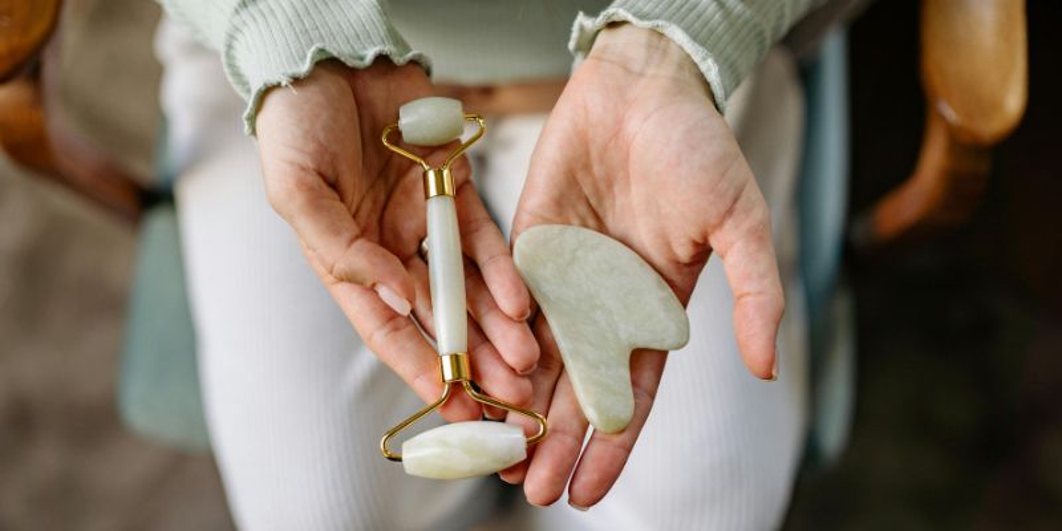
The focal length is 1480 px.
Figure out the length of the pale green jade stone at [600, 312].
about 8 cm

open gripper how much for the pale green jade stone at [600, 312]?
about 5 cm

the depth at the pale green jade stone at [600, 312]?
about 56 cm

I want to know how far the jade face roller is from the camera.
about 54 cm

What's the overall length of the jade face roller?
about 14 cm

